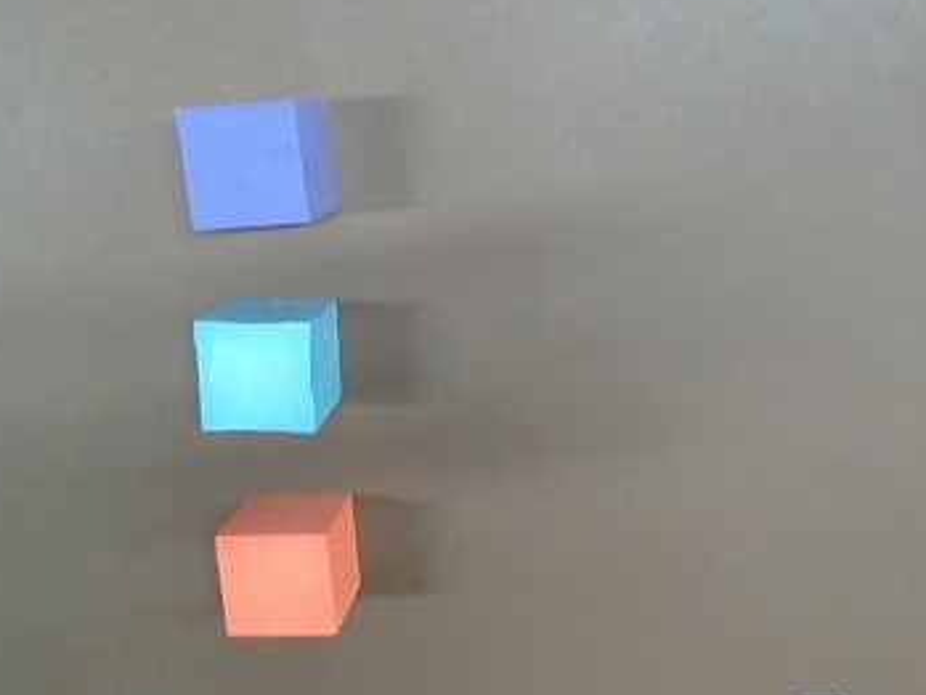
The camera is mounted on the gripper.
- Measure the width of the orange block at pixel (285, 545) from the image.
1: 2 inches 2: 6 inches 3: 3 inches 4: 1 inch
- 3
